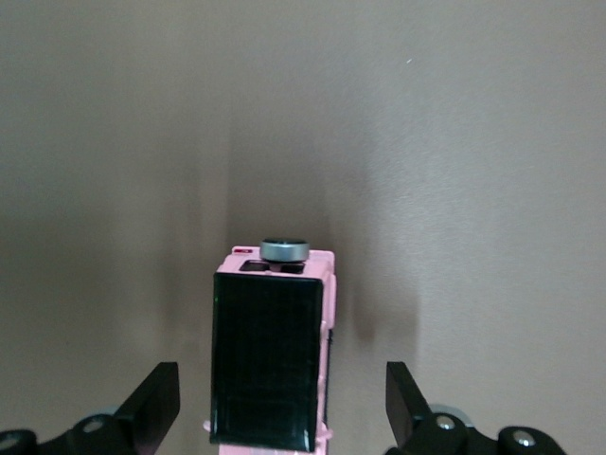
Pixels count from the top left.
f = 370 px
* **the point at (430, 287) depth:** 182 mm
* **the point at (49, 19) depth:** 187 mm
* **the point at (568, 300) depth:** 177 mm
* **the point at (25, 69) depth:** 190 mm
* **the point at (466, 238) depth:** 179 mm
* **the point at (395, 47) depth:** 175 mm
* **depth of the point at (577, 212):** 174 mm
